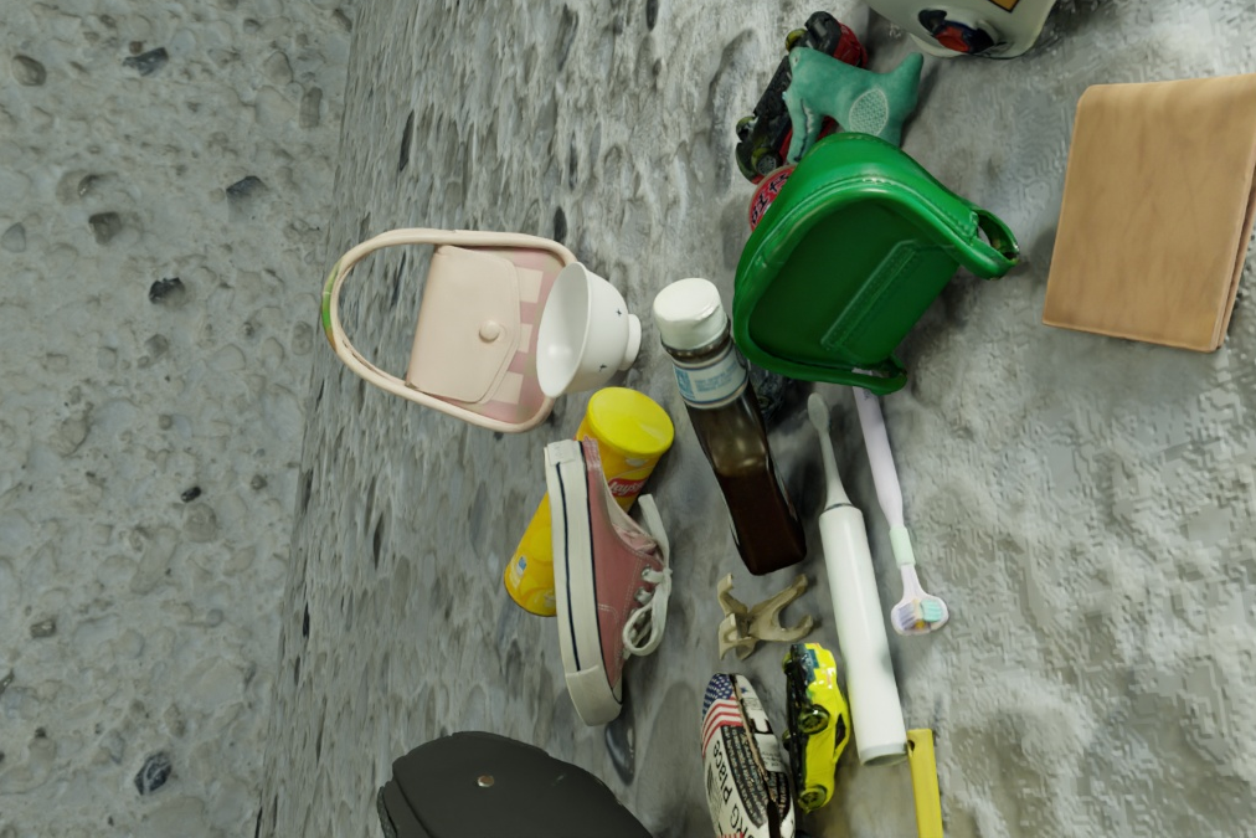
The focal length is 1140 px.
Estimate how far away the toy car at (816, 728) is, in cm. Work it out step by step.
Endpoints: (816, 642), (818, 809)
True span ≈ 9.2 cm
Span in pixels = sqrt((818 - 816)^2 + (809 - 642)^2) = 167 px
Distance = focal length * true span / span in pixels = 1140 * 9.2 / 167 = 62.8 cm
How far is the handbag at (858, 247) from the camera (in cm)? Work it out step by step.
Endpoints: (907, 153), (758, 366)
True span ≈ 13.5 cm
Span in pixels = sqrt((907 - 758)^2 + (366 - 153)^2) = 260 px
Distance = focal length * true span / span in pixels = 1140 * 13.5 / 260 = 59.2 cm
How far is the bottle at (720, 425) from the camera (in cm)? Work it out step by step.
Endpoints: (679, 279), (780, 570)
True span ≈ 17.6 cm
Span in pixels = sqrt((780 - 679)^2 + (570 - 279)^2) = 308 px
Distance = focal length * true span / span in pixels = 1140 * 17.6 / 308 = 65.1 cm
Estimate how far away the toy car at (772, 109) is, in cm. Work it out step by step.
Endpoints: (851, 28), (737, 167)
True span ≈ 11.9 cm
Span in pixels = sqrt((851 - 737)^2 + (167 - 28)^2) = 180 px
Distance = focal length * true span / span in pixels = 1140 * 11.9 / 180 = 75.4 cm
